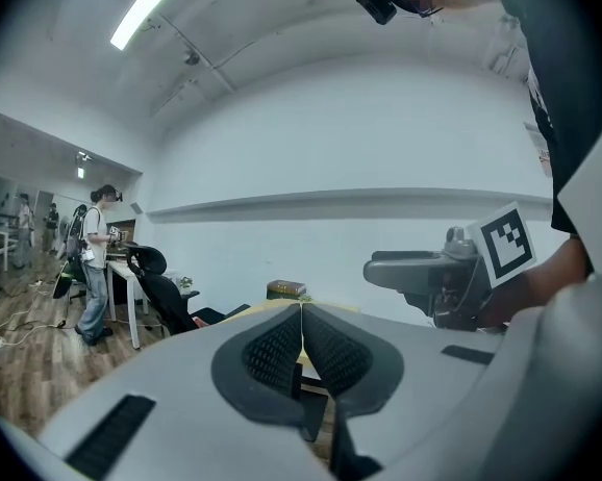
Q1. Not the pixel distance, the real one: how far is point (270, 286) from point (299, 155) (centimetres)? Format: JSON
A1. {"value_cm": 95.6}

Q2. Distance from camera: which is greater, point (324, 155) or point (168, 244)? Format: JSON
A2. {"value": "point (168, 244)"}

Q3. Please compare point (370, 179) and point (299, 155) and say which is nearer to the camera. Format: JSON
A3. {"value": "point (370, 179)"}

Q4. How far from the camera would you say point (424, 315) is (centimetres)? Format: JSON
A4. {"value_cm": 86.5}

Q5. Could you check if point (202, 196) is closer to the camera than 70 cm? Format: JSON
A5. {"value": false}

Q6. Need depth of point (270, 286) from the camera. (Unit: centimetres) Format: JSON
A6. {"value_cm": 102.7}

